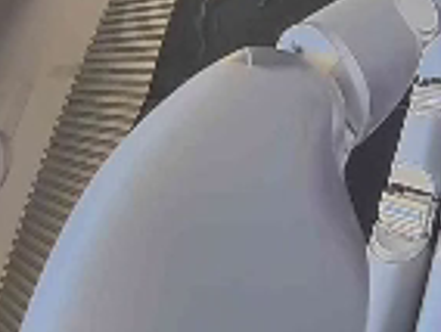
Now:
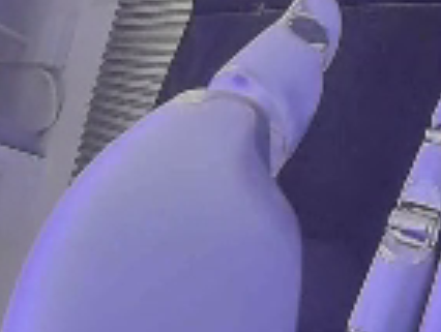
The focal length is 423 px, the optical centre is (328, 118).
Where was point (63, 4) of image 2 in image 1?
[19, 72]
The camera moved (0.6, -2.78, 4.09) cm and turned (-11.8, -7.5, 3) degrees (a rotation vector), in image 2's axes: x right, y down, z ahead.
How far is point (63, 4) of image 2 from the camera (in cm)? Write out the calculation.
Match in image 1: (19, 72)
Lens distortion: too large to triangulate
Depth ≈ 147.9 cm
